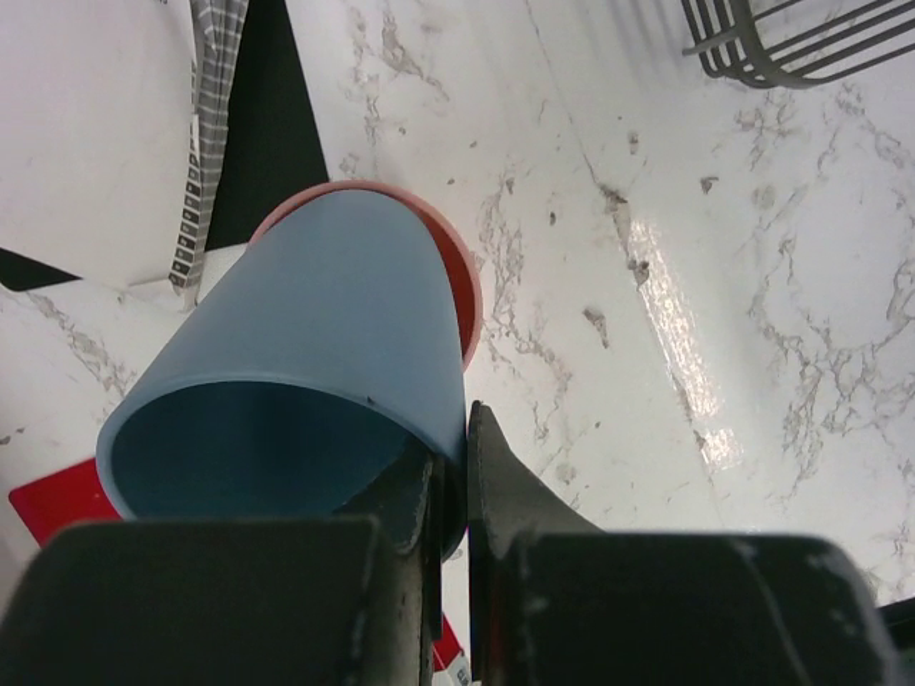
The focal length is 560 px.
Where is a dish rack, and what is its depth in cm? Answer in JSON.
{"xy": [792, 43], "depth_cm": 28.1}
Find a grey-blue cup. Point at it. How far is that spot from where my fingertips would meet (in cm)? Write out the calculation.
Where the fingertips would meet: at (459, 415), depth: about 14.9 cm
Grey-blue cup: at (296, 382), depth: about 9.7 cm
Forward = object depth - fingertip depth = 9.7 - 14.9 = -5.2 cm
Right of the fingertips: about -2.8 cm
Down from the fingertips: about -1.2 cm
Total distance = sqrt(forward^2 + right^2 + down^2) = sqrt((-5.2)^2 + (-2.8)^2 + (-1.2)^2) = 6.0 cm
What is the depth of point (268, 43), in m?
0.297
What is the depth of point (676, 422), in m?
0.338
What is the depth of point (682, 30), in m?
0.284
